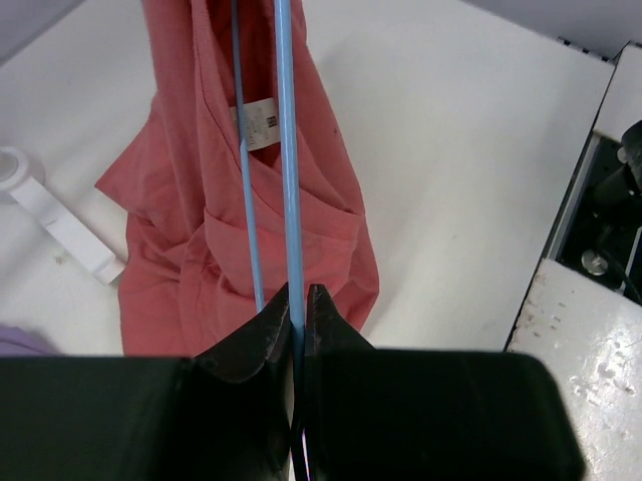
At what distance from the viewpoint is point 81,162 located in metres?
0.454

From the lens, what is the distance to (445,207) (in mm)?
453

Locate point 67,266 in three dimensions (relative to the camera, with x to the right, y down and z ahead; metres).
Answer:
(-0.261, 0.021, 0.406)

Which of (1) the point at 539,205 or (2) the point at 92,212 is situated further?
(1) the point at 539,205

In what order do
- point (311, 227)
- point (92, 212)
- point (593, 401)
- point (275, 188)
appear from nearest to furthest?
point (275, 188) → point (311, 227) → point (593, 401) → point (92, 212)

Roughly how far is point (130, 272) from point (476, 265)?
1.187ft

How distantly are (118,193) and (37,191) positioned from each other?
0.332 feet

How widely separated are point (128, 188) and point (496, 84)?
18.99 inches

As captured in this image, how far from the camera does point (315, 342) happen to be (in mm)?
88

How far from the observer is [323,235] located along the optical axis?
25.3 cm

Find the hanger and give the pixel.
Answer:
(288, 149)

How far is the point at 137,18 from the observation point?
21.56 inches

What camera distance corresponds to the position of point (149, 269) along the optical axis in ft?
1.249

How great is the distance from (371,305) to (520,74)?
0.409 meters

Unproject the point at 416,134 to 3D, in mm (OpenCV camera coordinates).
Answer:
(125, -140, 491)

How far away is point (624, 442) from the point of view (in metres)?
0.365

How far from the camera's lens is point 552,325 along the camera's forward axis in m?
0.405

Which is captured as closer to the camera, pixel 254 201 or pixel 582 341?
pixel 254 201
